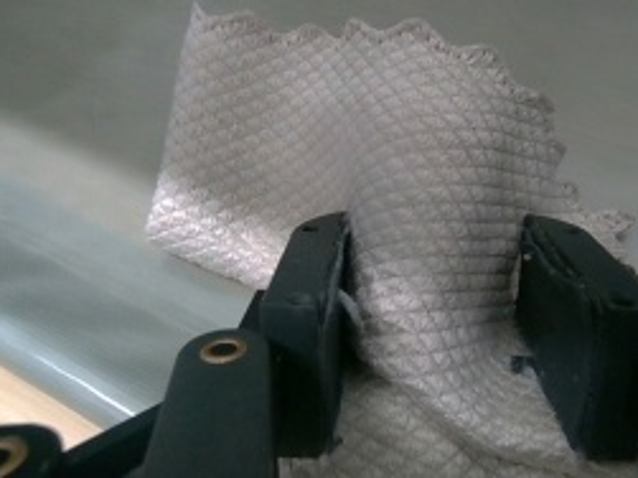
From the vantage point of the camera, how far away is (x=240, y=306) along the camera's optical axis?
0.103 meters

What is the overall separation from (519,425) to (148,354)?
74mm

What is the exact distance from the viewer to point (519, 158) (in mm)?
98

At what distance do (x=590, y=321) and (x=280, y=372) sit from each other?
1.63 inches

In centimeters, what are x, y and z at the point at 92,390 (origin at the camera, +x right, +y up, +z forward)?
(-4.5, -3.1, 11.9)

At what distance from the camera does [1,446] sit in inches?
2.44

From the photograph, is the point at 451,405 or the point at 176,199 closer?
the point at 451,405

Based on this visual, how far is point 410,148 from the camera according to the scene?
9.4cm

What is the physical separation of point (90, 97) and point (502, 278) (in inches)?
5.17

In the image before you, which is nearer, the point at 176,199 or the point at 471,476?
the point at 471,476

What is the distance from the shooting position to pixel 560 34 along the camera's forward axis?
0.149m

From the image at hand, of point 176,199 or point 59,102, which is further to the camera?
point 59,102

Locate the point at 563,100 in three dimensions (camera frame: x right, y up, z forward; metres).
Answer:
(0.064, 0.036, 0.136)

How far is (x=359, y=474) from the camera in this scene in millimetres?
82

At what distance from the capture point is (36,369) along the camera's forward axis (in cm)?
12.3

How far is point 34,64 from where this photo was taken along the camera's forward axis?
0.180m
